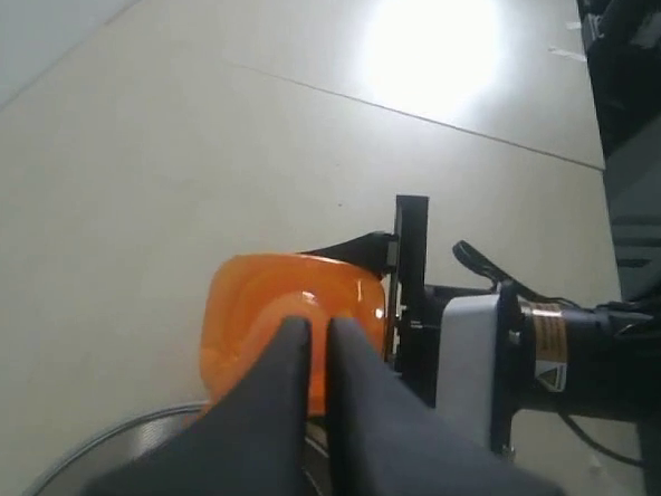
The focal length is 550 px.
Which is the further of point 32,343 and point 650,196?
point 650,196

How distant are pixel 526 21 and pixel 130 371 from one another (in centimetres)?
88.5

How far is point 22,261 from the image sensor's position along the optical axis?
50.5cm

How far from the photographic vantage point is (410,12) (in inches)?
37.14

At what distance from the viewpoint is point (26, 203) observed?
55.1 cm

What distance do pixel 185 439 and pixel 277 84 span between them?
0.72 meters

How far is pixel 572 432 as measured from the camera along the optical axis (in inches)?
18.46

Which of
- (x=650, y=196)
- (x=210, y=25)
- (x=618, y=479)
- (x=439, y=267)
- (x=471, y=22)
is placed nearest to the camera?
(x=618, y=479)

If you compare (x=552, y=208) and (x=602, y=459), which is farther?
(x=552, y=208)

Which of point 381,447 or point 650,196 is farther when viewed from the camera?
point 650,196

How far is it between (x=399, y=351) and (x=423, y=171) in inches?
15.99

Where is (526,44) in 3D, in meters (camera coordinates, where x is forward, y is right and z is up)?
(0.917, 0.327, 0.341)

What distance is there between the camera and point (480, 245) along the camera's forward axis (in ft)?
1.96

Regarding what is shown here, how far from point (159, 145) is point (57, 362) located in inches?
11.12

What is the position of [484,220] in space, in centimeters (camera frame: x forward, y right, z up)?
(62.2, 17.3, 3.1)

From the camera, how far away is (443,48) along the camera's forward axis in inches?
34.41

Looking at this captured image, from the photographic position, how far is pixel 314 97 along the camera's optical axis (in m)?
0.74

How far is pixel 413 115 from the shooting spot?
74.1 centimetres

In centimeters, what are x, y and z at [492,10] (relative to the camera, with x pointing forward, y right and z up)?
(98.8, 29.3, 42.8)

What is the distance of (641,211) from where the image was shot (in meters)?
1.30

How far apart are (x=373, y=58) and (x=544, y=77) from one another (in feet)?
0.88

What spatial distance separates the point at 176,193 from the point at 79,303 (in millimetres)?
158

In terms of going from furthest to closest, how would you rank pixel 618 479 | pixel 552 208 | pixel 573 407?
pixel 552 208
pixel 618 479
pixel 573 407
